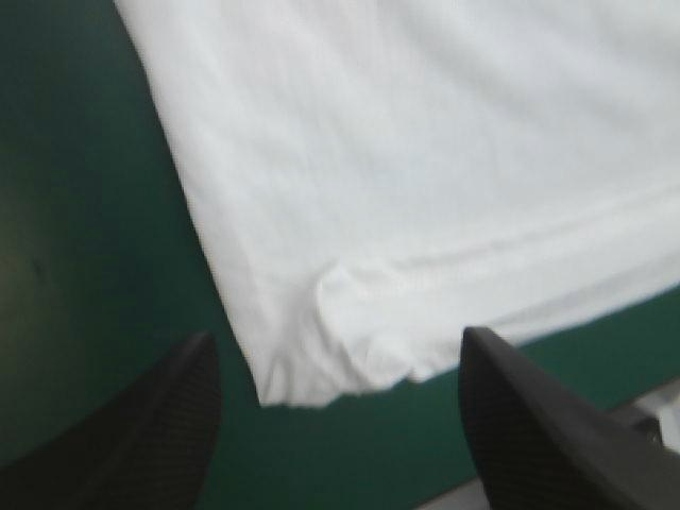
> In the wrist camera, up or down from the end effector centerline, how far is the T-shirt at (425, 159)?
Up by 1.8 centimetres
> Is the T-shirt at (425, 159) still farther away than 6 centimetres along the line the tool tip is pointing? (yes/no)
Yes
> is the T-shirt at (425, 159) on the gripper's right side
(yes/no)
Yes
